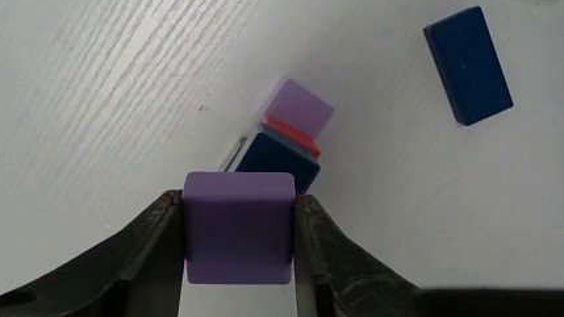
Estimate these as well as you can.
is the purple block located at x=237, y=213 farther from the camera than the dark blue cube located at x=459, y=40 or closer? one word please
Closer.
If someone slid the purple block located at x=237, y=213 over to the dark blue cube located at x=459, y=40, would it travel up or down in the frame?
Up.
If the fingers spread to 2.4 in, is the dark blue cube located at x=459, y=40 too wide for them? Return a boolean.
False
